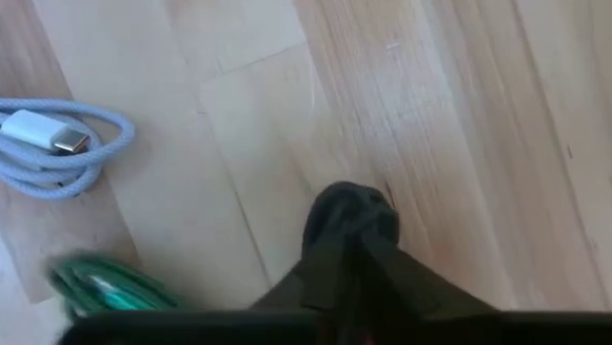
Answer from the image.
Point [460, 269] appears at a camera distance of 0.130 m.
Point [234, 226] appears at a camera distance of 0.131 m.
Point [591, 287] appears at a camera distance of 0.130 m.
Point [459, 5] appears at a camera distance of 0.124 m.
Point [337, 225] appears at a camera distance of 0.118 m.
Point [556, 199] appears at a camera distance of 0.128 m.
